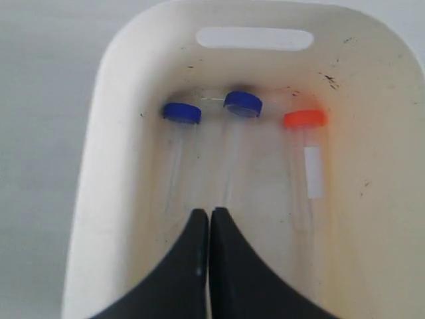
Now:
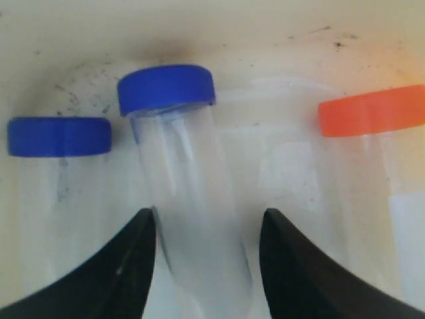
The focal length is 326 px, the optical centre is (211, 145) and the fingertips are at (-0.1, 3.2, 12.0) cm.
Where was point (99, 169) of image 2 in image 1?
[194, 131]
